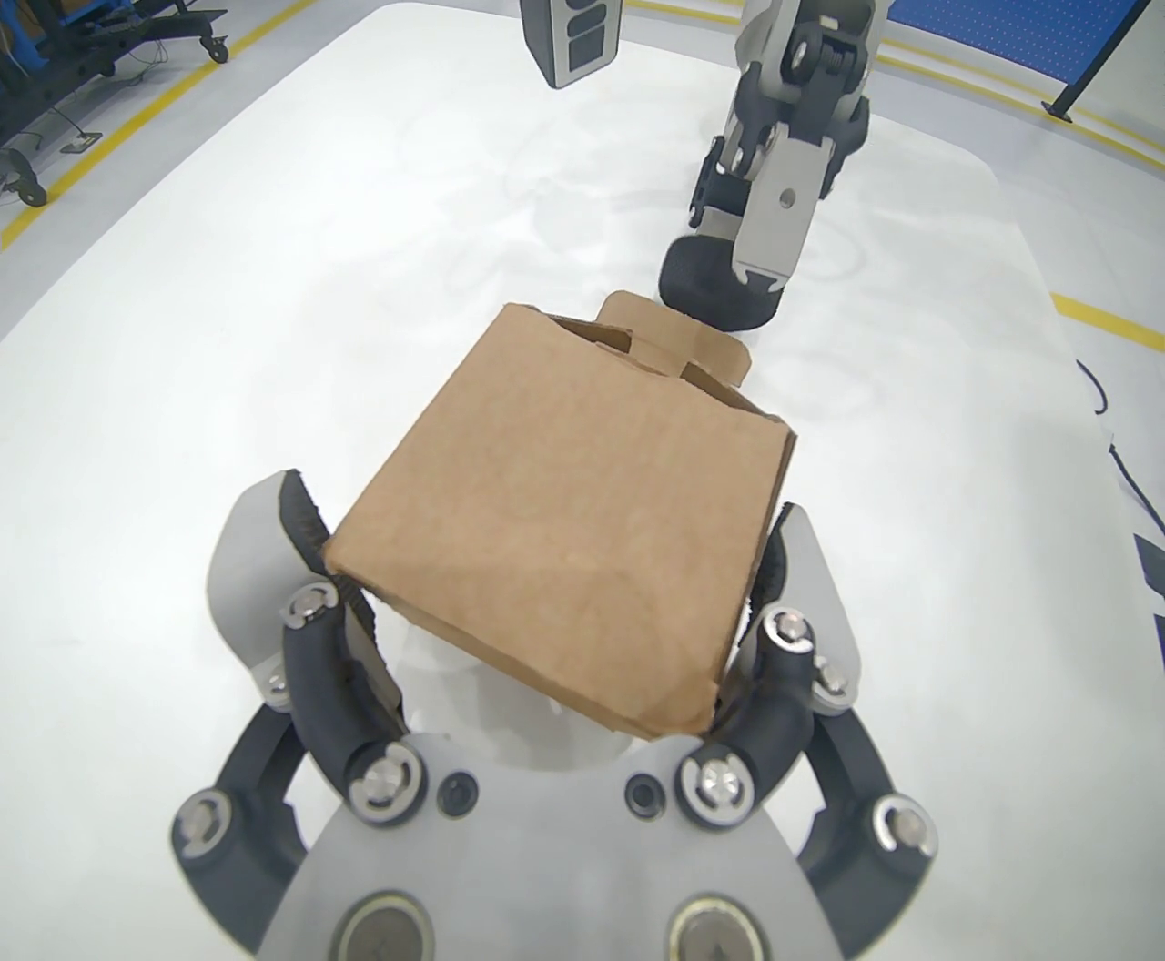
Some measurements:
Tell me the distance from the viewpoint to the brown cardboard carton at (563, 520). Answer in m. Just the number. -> 0.091
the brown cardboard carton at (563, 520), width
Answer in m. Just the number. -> 0.081
